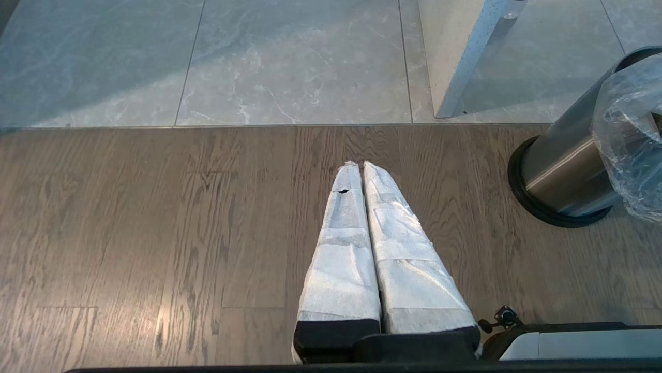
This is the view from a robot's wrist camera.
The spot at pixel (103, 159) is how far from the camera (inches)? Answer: 32.6
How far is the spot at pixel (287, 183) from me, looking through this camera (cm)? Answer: 79.3
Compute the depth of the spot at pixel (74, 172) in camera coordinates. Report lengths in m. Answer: 0.817
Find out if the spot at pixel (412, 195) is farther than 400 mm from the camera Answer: yes
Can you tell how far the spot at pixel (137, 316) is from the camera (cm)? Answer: 68.6
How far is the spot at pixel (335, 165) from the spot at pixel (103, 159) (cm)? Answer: 57.3
